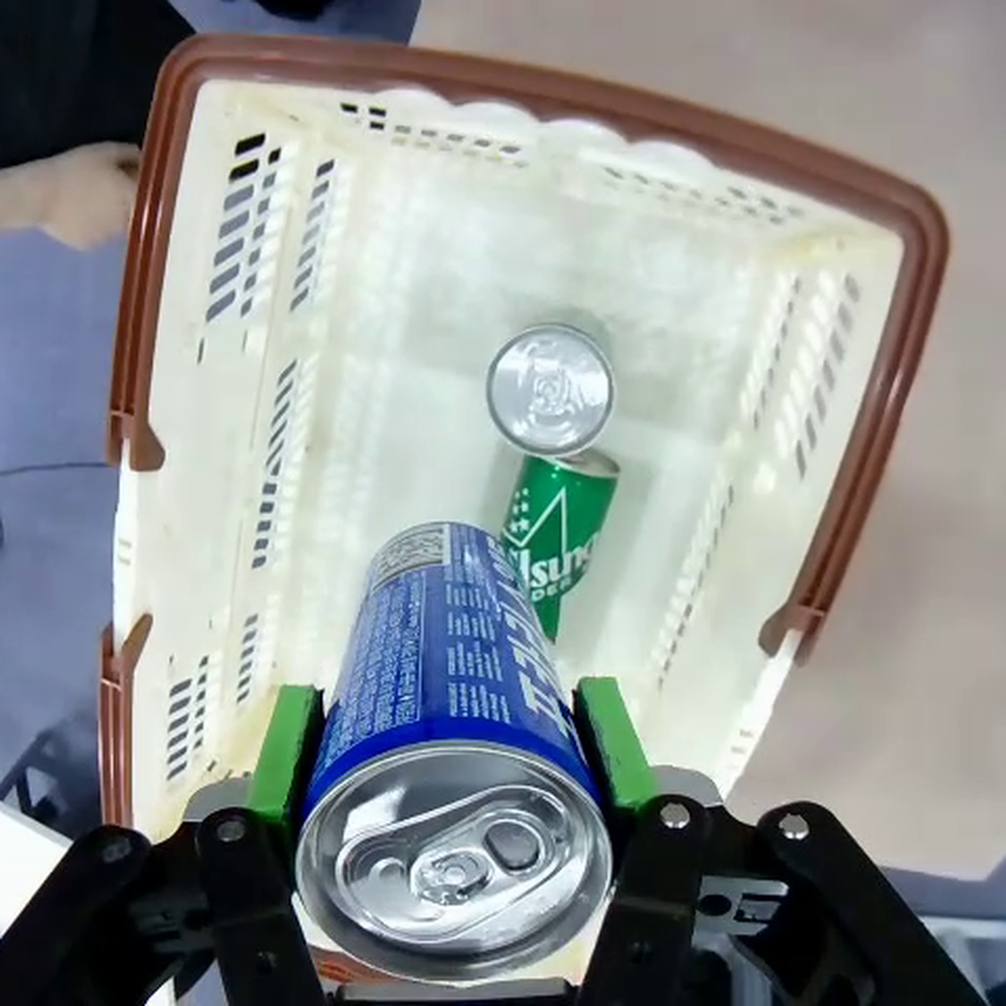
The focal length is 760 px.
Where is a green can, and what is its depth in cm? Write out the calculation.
Position in the image: (558, 493)
Endpoints: (504, 524), (590, 553)
Size in the image = sqrt((590 - 504)^2 + (553 - 524)^2) = 91 px
Actual size ≈ 4.8 cm
Distance from the camera = focal length * actual size / size in the image = 760 * 4.8 / 91 = 40.1 cm
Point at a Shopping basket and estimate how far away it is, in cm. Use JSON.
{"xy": [906, 315], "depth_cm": 18.6}
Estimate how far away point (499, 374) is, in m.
0.29
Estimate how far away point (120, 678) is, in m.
0.28
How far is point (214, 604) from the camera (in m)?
0.38
